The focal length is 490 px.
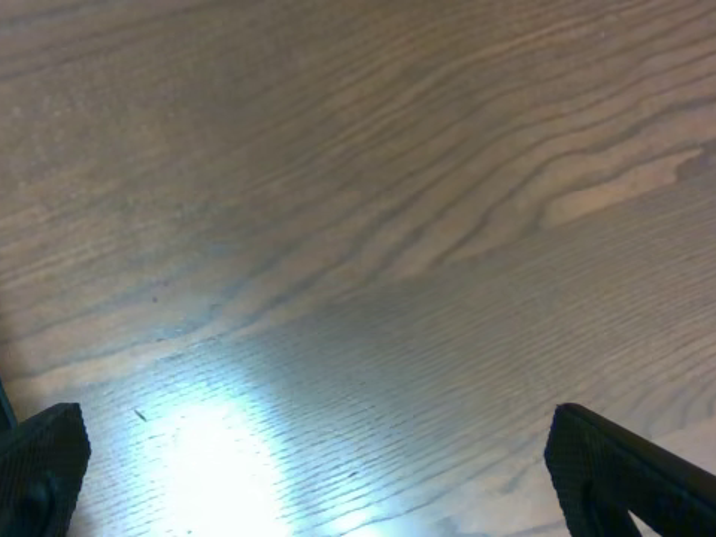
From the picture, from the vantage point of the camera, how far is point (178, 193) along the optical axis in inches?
11.40

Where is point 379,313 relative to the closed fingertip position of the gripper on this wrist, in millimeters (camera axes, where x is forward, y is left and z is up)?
(231, -23, 4)

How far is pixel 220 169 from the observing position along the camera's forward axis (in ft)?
0.958

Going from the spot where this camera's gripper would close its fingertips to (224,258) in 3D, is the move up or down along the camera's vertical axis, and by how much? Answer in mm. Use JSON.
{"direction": "up", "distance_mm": 41}

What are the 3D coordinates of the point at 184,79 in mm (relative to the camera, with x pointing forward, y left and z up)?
(280, 104, 113)

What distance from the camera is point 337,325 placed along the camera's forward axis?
321 millimetres

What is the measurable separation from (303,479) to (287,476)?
0.46 inches

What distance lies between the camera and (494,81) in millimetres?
314

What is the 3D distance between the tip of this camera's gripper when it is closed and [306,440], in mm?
251

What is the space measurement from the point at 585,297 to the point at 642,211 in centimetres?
7.0

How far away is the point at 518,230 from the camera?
1.093 feet

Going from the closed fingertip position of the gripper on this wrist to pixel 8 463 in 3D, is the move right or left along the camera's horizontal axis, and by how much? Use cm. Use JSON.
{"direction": "left", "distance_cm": 4.4}

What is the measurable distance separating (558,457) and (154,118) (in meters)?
0.275

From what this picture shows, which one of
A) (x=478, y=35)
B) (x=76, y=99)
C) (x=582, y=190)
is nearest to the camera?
(x=76, y=99)

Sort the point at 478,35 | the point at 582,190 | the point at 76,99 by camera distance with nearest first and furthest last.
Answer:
the point at 76,99 → the point at 478,35 → the point at 582,190

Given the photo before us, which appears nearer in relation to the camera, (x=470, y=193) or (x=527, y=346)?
(x=470, y=193)

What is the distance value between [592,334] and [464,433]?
0.373ft

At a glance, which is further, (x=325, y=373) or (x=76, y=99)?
(x=325, y=373)

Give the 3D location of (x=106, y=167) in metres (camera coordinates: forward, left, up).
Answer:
(0.280, 0.153, 0.061)

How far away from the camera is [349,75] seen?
297mm

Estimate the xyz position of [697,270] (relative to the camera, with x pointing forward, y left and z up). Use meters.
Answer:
(0.362, -0.238, -0.002)

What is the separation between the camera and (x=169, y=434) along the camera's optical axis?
1.024ft

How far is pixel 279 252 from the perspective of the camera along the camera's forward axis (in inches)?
12.07

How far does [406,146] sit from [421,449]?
20.8 cm

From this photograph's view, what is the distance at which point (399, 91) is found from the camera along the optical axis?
30.4 cm

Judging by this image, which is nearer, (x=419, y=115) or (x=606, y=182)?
(x=419, y=115)

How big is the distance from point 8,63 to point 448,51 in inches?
10.35
